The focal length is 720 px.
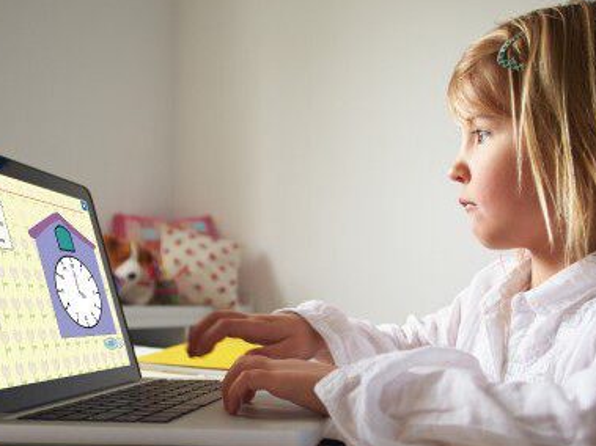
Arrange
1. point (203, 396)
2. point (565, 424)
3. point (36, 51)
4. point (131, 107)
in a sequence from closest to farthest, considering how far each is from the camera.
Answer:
1. point (565, 424)
2. point (203, 396)
3. point (36, 51)
4. point (131, 107)

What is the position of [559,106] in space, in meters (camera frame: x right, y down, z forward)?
(0.25, -0.11, 0.70)

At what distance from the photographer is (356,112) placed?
2529 mm

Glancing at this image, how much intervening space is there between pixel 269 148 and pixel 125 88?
58cm

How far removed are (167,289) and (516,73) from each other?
192 cm

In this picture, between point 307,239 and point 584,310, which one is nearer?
point 584,310

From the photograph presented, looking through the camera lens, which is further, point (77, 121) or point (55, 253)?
point (77, 121)

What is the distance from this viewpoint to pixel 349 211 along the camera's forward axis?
2526 mm

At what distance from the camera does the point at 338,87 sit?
2572 millimetres

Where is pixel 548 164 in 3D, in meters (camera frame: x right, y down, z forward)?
(0.25, -0.06, 0.72)

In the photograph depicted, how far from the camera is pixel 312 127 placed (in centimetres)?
262

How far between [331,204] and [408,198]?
30 cm

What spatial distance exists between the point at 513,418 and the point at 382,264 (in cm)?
200

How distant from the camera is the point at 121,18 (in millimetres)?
2646

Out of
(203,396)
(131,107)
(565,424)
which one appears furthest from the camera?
(131,107)

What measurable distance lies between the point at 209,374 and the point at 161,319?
1505 millimetres

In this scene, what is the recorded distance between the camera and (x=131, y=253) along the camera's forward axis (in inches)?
92.0

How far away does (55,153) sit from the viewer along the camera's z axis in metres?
2.32

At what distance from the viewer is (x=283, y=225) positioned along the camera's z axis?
8.77 feet

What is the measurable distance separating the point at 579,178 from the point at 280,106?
2066 mm

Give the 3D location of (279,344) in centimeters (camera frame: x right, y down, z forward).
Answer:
(-2, 14, 82)

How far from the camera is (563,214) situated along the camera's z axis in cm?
72
